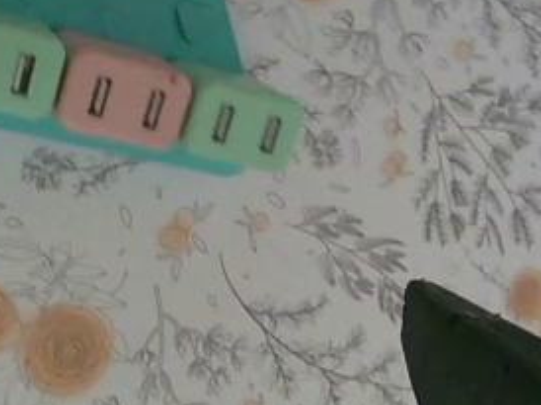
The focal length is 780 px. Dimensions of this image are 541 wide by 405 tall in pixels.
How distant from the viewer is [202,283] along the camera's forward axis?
34.6 cm

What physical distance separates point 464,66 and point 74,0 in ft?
0.709

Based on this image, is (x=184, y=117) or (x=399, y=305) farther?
(x=399, y=305)

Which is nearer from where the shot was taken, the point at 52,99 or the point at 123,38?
the point at 52,99

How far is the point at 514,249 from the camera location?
17.19 inches

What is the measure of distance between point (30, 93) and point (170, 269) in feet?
0.444

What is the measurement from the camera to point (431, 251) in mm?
409

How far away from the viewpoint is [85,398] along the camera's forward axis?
12.85 inches

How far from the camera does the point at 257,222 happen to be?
356mm

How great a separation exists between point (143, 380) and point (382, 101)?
172 millimetres

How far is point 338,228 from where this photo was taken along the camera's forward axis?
37.8 centimetres

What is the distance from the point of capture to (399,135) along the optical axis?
388 mm

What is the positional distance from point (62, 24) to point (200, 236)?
4.69 inches

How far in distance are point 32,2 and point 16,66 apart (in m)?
0.048

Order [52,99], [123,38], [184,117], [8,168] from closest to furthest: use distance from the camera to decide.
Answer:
1. [52,99]
2. [184,117]
3. [123,38]
4. [8,168]

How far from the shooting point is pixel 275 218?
14.17 inches

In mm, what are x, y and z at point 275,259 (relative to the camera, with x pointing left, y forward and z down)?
(-1, 363, 26)

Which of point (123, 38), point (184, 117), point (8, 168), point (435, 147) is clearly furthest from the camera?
point (435, 147)

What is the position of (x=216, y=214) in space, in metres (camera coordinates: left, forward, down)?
(0.025, 0.344, 0.005)

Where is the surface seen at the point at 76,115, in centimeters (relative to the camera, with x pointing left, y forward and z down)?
(5.9, 22.9, -2.6)

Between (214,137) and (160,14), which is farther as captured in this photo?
(160,14)

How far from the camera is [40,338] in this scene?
0.312m

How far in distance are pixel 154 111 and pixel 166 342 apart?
0.136 m
